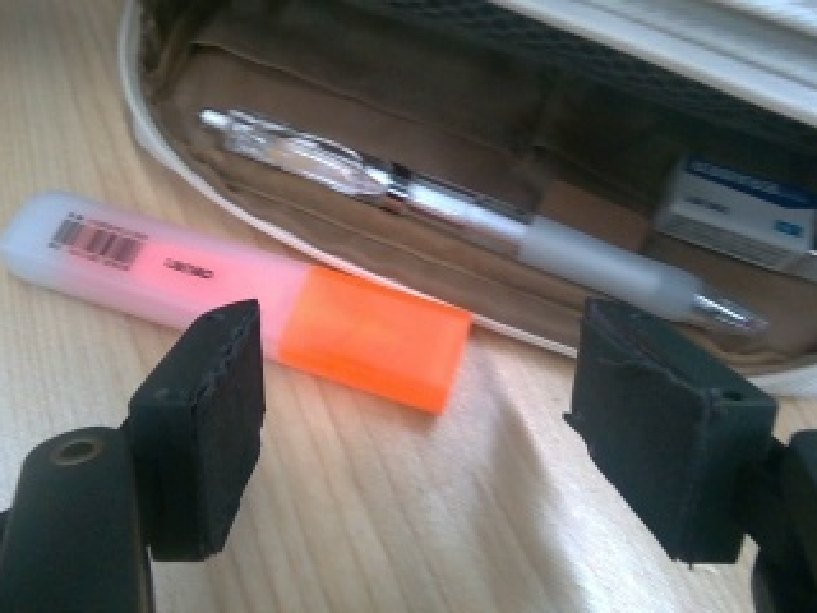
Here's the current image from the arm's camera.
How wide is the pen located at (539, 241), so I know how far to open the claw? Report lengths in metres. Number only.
0.011
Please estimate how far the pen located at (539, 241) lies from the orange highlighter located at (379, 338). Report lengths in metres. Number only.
0.045
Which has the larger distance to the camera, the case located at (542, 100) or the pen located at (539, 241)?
case
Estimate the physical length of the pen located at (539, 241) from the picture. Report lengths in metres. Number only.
0.153
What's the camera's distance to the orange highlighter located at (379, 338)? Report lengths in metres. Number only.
0.125
